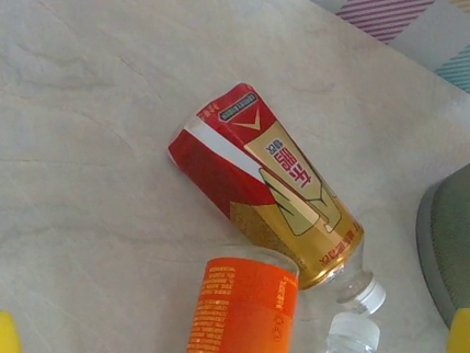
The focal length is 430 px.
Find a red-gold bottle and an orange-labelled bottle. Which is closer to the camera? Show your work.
Red-gold bottle: at (268, 191), depth ~ 27.5 cm
Orange-labelled bottle: at (238, 334), depth ~ 22.6 cm
Compare the depths: 22.6 < 27.5
Answer: orange-labelled bottle
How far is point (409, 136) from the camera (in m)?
0.48
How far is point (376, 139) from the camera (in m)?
0.45
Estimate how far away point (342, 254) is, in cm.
27.9
